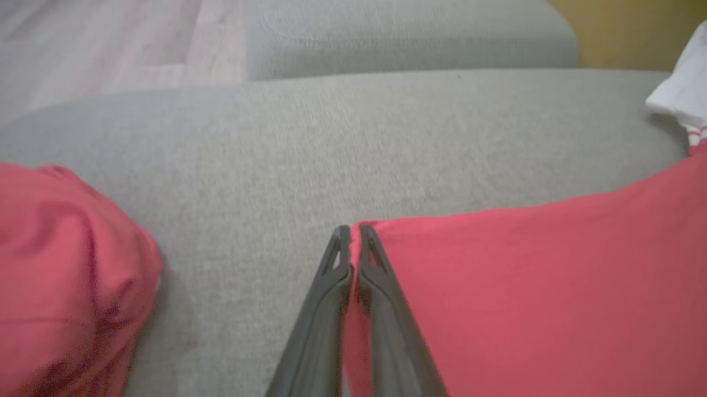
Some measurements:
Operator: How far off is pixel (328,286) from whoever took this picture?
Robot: 75 millimeters
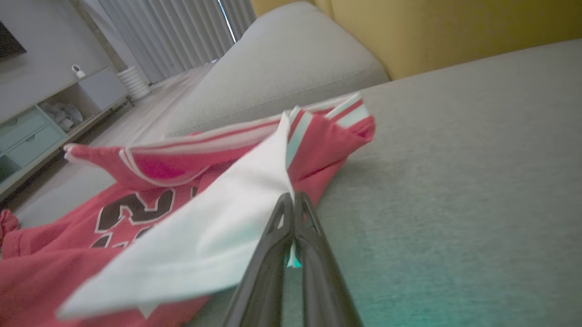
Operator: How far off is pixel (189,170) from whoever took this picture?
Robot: 187 millimeters
